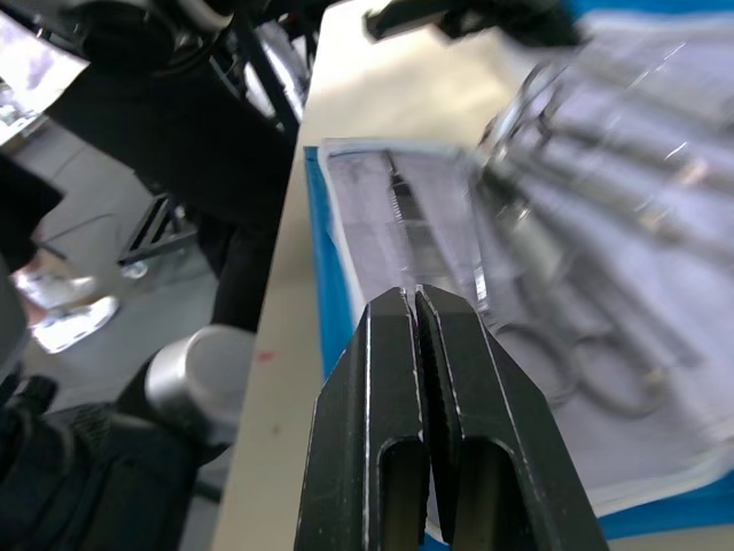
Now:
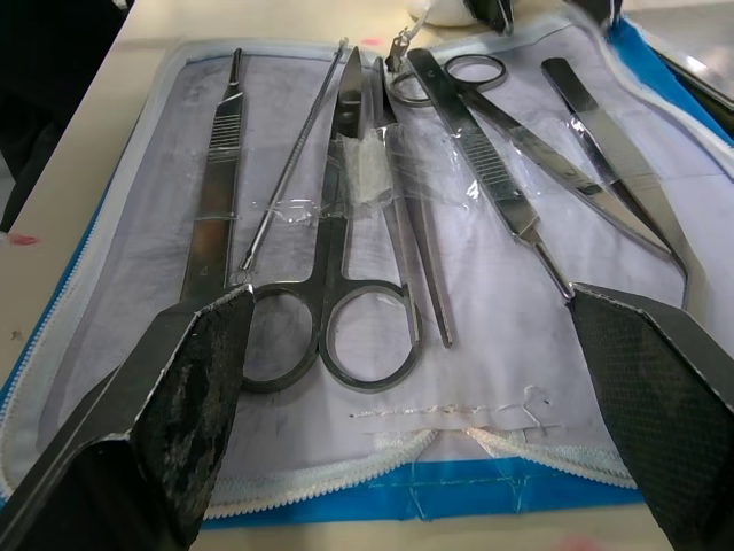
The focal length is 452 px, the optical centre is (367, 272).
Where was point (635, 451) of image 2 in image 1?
on the gripper
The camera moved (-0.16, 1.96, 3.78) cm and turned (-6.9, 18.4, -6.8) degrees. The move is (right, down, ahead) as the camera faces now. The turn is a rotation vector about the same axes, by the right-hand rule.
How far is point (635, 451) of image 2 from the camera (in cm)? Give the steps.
Same point in image 1: it moves with the camera, so can't triangulate
Estimated depth ≈ 7.3 cm
